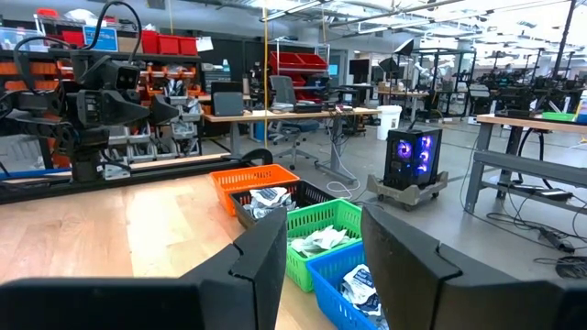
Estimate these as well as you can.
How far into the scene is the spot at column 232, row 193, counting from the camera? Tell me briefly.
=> 19.8 in from the camera.
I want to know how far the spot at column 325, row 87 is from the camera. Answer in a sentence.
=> The depth is 157.1 in.
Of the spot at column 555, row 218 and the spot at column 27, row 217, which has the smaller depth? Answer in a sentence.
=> The spot at column 27, row 217 is in front.
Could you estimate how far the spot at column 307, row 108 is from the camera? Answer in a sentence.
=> It's roughly 103.2 in from the lens.
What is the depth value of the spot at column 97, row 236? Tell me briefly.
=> 18.3 in from the camera.
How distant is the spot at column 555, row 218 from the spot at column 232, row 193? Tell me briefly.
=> Best guess: 105.5 in.
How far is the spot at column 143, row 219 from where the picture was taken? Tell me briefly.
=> 20.5 in or so.
